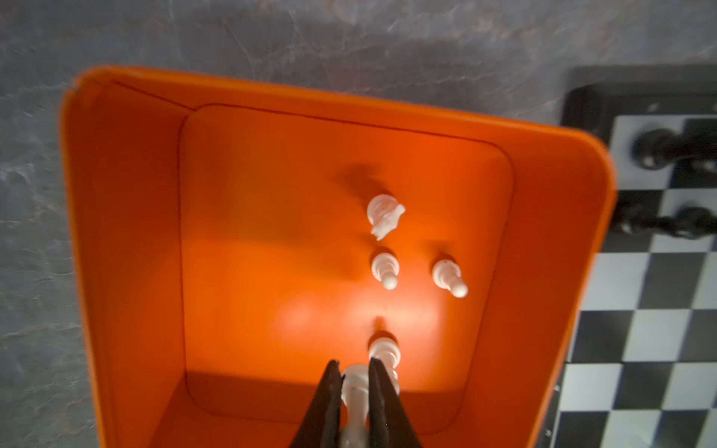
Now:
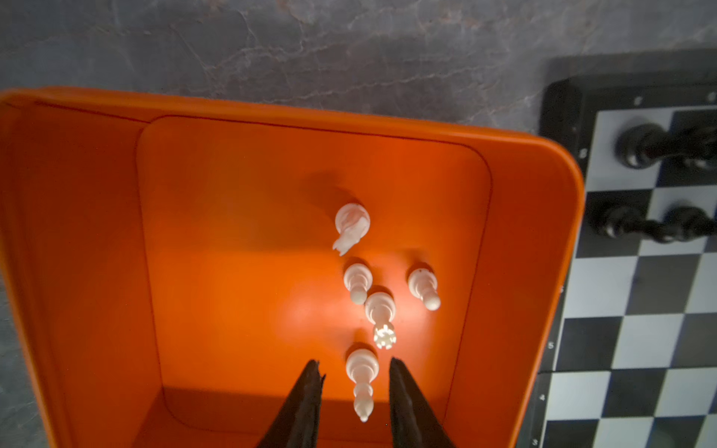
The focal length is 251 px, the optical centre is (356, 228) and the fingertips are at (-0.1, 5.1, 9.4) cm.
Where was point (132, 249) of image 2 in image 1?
[169, 234]
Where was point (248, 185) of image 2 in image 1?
[286, 174]
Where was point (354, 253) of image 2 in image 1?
[384, 241]
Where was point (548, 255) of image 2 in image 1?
[576, 244]
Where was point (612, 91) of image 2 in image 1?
[630, 97]
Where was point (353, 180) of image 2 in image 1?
[386, 171]
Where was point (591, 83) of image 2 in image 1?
[611, 90]
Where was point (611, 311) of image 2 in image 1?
[623, 305]
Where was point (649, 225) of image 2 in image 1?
[664, 221]
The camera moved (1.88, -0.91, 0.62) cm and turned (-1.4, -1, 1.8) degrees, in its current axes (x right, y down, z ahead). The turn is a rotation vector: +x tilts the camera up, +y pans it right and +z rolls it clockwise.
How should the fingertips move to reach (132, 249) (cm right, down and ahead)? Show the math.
Match in image 1: (169, 234)
Lens distortion: small
With the camera's turn undone = (169, 234) rotated by (1.4, 1, -1.8) degrees = (176, 234)
Shift in x = 176 − 132 = 44 px
Pixels from centre = 176 − 356 = -180 px
Depth = (focal length × move right − pixels from centre × move ahead) / shift = (251 × 1.88 − (-180) × 0.62) / 44 = (471.88 − (-111.6)) / 44 = 583.48 / 44 = 13.3 cm
Right of the camera = (x − centre x) × depth / focal length = (132 − 356) × 13.3 / 251 = -11.9 cm
Down from the camera = (y − centre y) × depth / focal length = (249 − 228) × 13.3 / 251 = 1.1 cm
From the fingertips = (right, down, depth) − fingertips = (-11.9, 1.1, 13.3) − (-0.1, 5.1, 9.4) = (-11.8, -4.0, 3.9) cm
Would the fingertips close on that exact spot? no
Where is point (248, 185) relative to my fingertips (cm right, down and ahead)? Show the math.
Match in image 1: (286, 174)
Lens distortion: small
With the camera's turn undone = (286, 174) rotated by (1.4, 1, -1.8) degrees = (289, 170)
Shift in x = 289 − 248 = 41 px
Pixels from centre = 289 − 356 = -67 px
Depth = (focal length × move right − pixels from centre × move ahead) / shift = (251 × 1.88 − (-67) × 0.62) / 41 = (471.88 − (-41.54)) / 41 = 513.42 / 41 = 12.5 cm
Right of the camera = (x − centre x) × depth / focal length = (248 − 356) × 12.5 / 251 = -5.4 cm
Down from the camera = (y − centre y) × depth / focal length = (185 − 228) × 12.5 / 251 = -2.1 cm
From the fingertips = (right, down, depth) − fingertips = (-5.4, -2.1, 12.5) − (-0.1, 5.1, 9.4) = (-5.3, -7.2, 3.1) cm
Would the fingertips close on that exact spot? no
